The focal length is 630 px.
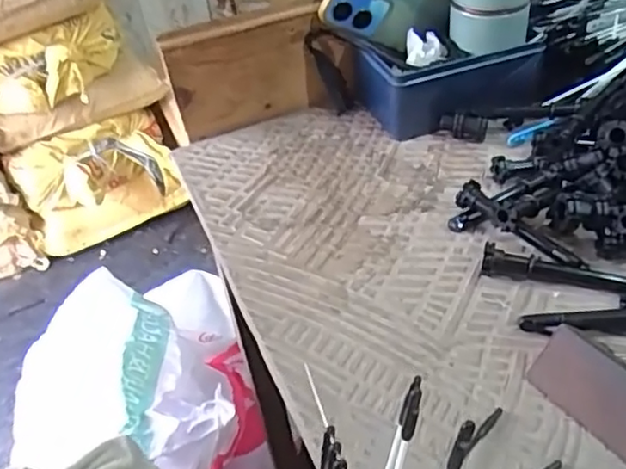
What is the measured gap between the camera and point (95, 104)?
5.533 ft

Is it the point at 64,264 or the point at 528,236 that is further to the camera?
the point at 64,264

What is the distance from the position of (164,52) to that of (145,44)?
1831 millimetres

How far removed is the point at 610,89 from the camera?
505 mm

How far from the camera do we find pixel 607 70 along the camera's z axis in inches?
20.35

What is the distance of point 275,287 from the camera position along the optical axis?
16.41 inches

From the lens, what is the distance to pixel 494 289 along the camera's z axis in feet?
1.306

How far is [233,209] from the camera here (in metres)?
0.483

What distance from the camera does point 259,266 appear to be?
0.433m

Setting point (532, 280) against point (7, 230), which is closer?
point (532, 280)

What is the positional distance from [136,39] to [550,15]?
1908 millimetres

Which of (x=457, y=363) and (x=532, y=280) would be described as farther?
(x=532, y=280)

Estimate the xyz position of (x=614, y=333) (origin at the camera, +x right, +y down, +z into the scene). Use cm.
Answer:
(17.1, 5.6, 36.3)

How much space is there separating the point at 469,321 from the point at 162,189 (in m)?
1.440

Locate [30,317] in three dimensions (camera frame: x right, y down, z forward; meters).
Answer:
(-0.703, 0.201, 1.625)

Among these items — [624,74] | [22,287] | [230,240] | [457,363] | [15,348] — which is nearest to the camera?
[457,363]

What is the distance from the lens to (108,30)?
1.632 m

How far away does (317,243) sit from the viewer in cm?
44.6

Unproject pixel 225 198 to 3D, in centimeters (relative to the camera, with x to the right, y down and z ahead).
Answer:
(-6.8, -2.9, 49.6)

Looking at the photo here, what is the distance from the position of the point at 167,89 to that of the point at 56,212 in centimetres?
44.4

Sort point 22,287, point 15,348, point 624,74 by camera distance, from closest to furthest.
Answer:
point 624,74, point 15,348, point 22,287

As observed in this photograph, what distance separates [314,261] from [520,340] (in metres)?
0.141

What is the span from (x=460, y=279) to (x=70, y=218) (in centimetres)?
152.6
